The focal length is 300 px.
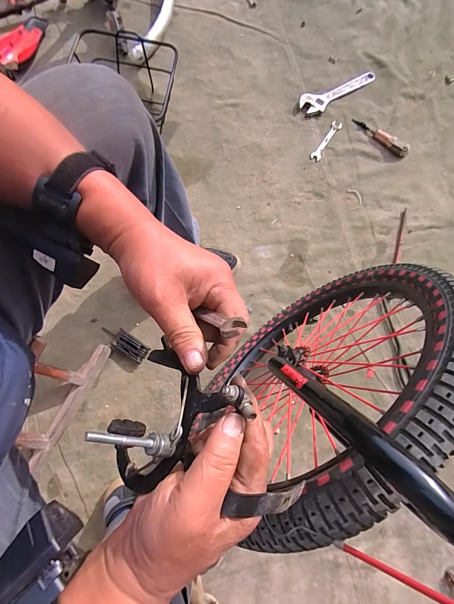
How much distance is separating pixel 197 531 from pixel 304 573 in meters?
0.689

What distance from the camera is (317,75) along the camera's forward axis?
873mm

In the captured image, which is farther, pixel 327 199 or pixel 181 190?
pixel 327 199

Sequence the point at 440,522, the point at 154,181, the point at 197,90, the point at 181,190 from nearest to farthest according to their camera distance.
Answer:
the point at 440,522
the point at 154,181
the point at 181,190
the point at 197,90

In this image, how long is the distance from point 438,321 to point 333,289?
0.290 m

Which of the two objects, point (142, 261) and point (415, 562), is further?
point (415, 562)

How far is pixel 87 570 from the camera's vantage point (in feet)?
0.646

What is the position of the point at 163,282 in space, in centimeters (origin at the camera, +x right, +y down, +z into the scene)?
(-4.6, -1.5, 21.9)

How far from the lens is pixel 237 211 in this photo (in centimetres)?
81.4

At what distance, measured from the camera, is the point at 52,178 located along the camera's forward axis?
0.232 meters

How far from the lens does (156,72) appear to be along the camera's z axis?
834 millimetres

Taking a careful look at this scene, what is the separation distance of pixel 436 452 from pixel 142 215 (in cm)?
31.2

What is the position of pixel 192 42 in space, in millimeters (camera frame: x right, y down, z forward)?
(-104, -771, 890)

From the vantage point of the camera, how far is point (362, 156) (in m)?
0.853

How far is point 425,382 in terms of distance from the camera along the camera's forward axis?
0.283 metres

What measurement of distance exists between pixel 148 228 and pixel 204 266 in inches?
2.18

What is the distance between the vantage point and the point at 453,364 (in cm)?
27.8

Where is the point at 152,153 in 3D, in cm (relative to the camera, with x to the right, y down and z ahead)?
(-9.4, -18.8, 37.9)

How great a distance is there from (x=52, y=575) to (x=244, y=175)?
2.784 feet

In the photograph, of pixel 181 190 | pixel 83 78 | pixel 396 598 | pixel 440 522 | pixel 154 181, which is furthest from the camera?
pixel 396 598

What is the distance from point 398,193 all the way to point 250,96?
0.507 meters

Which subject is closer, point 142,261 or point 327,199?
point 142,261

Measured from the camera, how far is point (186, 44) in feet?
2.923
